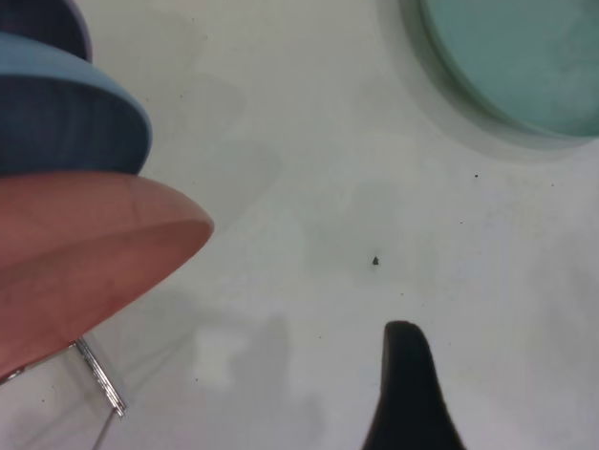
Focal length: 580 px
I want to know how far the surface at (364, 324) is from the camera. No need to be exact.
327 millimetres
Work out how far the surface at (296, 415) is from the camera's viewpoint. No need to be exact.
307 millimetres
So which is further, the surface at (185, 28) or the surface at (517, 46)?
the surface at (517, 46)
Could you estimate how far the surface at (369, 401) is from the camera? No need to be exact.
321 millimetres
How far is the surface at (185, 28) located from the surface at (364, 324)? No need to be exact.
189 millimetres
